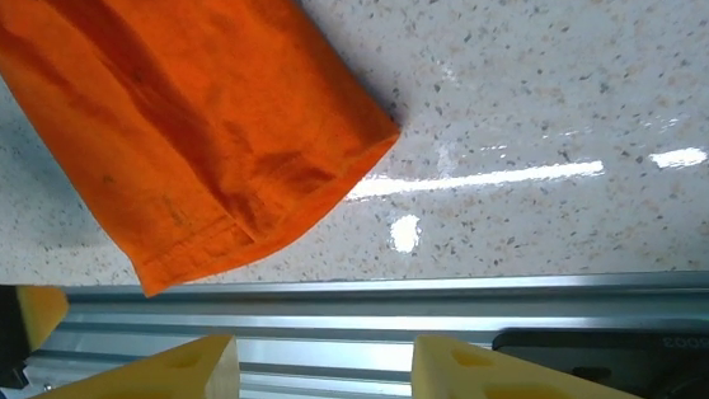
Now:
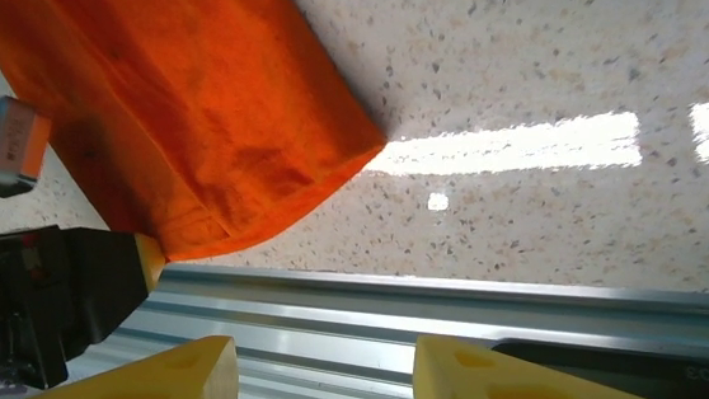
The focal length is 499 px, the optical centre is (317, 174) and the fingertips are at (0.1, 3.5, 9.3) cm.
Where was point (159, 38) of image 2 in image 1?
[179, 60]
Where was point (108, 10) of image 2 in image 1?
[129, 38]
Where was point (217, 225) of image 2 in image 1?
[242, 232]
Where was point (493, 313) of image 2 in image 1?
[492, 306]
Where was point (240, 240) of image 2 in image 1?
[262, 247]
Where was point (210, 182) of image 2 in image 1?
[233, 191]
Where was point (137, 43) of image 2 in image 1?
[159, 67]
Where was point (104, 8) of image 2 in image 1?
[126, 36]
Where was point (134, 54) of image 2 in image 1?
[155, 77]
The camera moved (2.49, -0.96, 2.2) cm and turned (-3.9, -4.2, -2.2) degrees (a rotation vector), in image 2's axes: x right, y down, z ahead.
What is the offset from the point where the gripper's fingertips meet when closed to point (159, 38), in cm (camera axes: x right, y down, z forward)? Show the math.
Same point in image 1: (179, 60)
Lens distortion: small
With the camera's turn undone = (179, 60) rotated by (3.9, 4.2, 2.2) degrees = (221, 21)
Parallax in x = 221 - 159 = 62 px
Pixels from centre = 221 - 317 = -96 px
Depth = (focal length * move right - pixels from centre * move ahead) / parallax = (499 * 2.49 - (-96) * 2.2) / 62 = (1242.51 - (-211.2)) / 62 = 1453.71 / 62 = 23.4 cm
Right of the camera = (x - centre x) * depth / focal length = (159 - 317) * 23.4 / 499 = -7.4 cm
Down from the camera = (y - centre y) * depth / focal length = (38 - 174) * 23.4 / 499 = -6.4 cm
Offset = (right, down, depth) - fingertips = (-7.4, -6.4, 23.4) - (0.1, 3.5, 9.3) = (-7.5, -9.9, 14.1) cm
Would the fingertips close on that exact spot? no
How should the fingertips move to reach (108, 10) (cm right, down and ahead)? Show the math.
Same point in image 1: (129, 38)
Lens distortion: small
With the camera's turn undone = (129, 38) rotated by (3.9, 4.2, 2.2) degrees = (172, -2)
Parallax in x = 172 - 108 = 64 px
Pixels from centre = 172 - 317 = -145 px
Depth = (focal length * move right - pixels from centre * move ahead) / parallax = (499 * 2.49 - (-145) * 2.2) / 64 = (1242.51 - (-319)) / 64 = 1561.51 / 64 = 24.4 cm
Right of the camera = (x - centre x) * depth / focal length = (108 - 317) * 24.4 / 499 = -10.2 cm
Down from the camera = (y - centre y) * depth / focal length = (10 - 174) * 24.4 / 499 = -8.0 cm
Offset = (right, down, depth) - fingertips = (-10.2, -8.0, 24.4) - (0.1, 3.5, 9.3) = (-10.3, -11.5, 15.1) cm
Would the fingertips close on that exact spot? no
